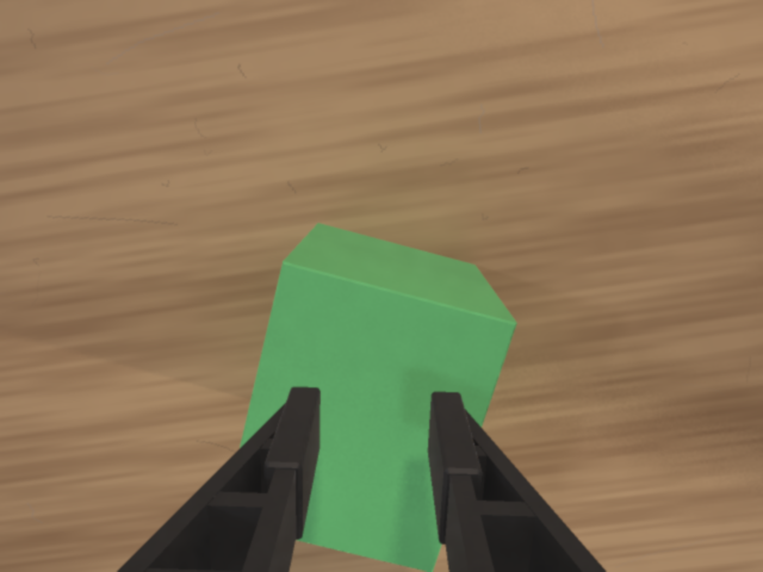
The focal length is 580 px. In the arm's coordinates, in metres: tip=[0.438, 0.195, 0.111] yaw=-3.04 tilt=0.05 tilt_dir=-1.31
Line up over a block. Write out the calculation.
Block: pixel (377, 379)
Spot straight below the gripper: (377, 366)
Offset right in the image ≈ 0.001 m
Offset up in the image ≈ -0.003 m
Image right, in the arm's axes = (cos(yaw), sin(yaw)) = (cos(-3.04), sin(-3.04)) = (-0.995, -0.101)
Image up, in the arm's axes = (-sin(yaw), cos(yaw)) = (0.101, -0.995)
Move = offset right × image right + offset up × image up = 0.001 × (-0.995, -0.101) + (-0.003) × (0.101, -0.995) = (-0.001, 0.003) m
Target = tip + move = (0.438, 0.195) + (-0.001, 0.003) = (0.437, 0.198) m
Length of the move = √((-0.001)² + 0.003²) = 0.003 m
Already lined up (within 0.02 m)? 0.003 < 0.02, so yes
